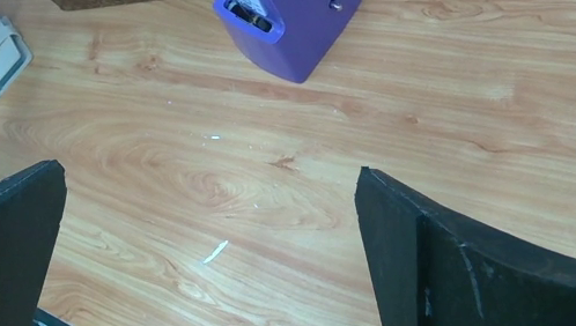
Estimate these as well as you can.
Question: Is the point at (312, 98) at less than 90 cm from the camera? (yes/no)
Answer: yes

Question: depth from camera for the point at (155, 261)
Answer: about 45.8 cm

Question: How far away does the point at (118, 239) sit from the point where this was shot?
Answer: about 47.7 cm

